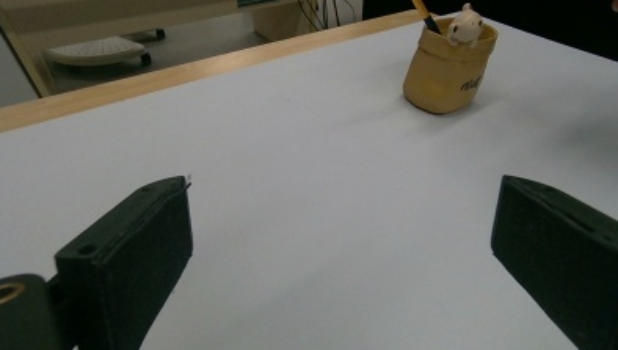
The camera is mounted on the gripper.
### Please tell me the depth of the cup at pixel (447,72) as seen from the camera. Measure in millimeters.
331

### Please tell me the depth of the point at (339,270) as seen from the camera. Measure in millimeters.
220

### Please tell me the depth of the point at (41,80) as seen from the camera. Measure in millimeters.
1159

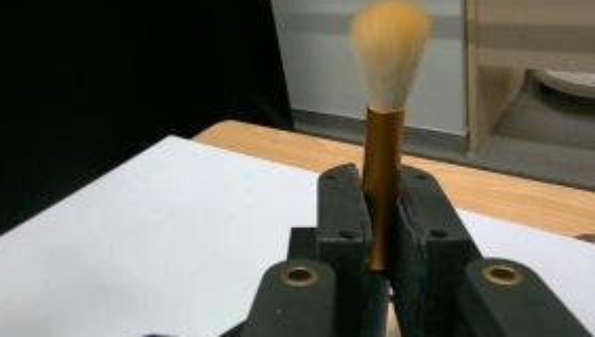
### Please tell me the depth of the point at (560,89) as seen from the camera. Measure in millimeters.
1678

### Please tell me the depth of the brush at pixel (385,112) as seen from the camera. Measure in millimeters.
89

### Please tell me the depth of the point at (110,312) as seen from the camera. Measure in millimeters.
393

